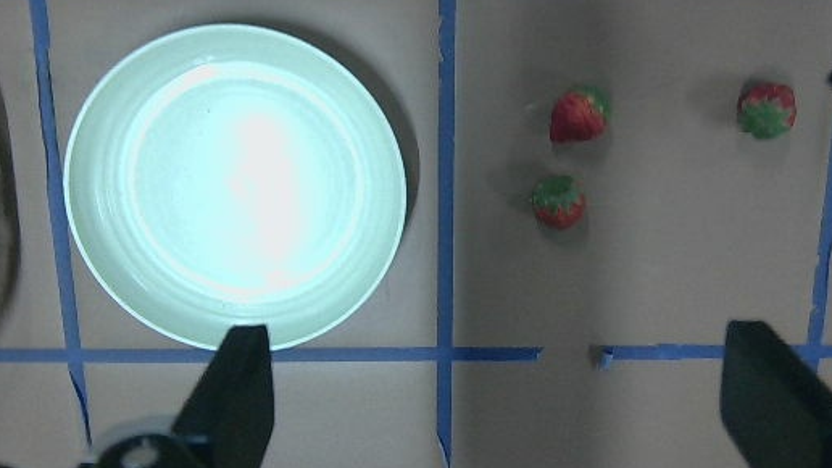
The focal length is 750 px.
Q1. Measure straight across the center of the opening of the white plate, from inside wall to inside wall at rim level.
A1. 19 cm.

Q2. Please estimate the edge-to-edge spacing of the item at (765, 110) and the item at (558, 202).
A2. 10 cm.

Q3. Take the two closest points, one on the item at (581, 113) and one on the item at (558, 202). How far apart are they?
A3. 2 cm.

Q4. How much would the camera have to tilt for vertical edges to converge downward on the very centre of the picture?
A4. 18 deg.

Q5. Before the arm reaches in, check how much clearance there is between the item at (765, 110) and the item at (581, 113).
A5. 7 cm.

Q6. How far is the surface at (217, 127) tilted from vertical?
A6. 89 deg.

